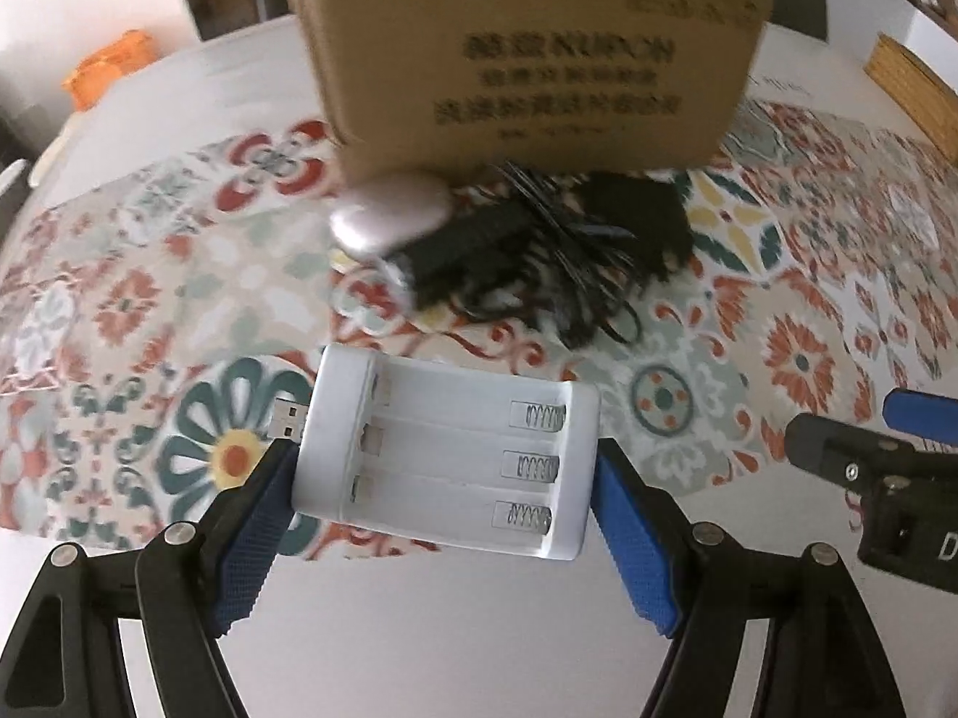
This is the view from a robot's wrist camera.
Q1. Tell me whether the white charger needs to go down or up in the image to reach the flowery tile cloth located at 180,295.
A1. up

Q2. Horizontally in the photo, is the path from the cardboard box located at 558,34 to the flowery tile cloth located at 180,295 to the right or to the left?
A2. left

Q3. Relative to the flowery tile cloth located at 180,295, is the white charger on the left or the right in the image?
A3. right

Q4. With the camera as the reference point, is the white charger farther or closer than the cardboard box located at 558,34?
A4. closer

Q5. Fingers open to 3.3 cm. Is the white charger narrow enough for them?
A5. no

